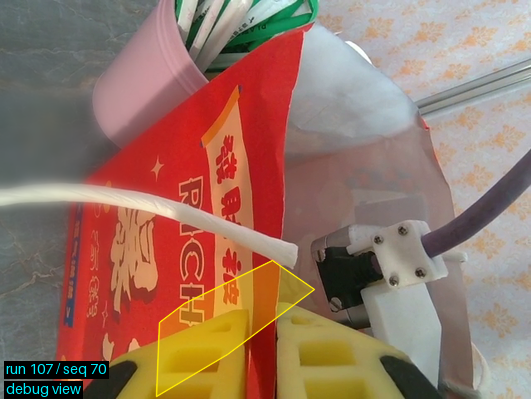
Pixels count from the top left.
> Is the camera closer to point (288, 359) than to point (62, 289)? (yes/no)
yes
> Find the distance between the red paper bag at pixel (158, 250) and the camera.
6.0 in
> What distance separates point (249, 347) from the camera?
3.2 in
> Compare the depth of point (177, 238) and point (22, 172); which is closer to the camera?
point (177, 238)
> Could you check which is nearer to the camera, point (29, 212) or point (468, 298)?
point (29, 212)
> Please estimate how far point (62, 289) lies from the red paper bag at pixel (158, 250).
6.9 in
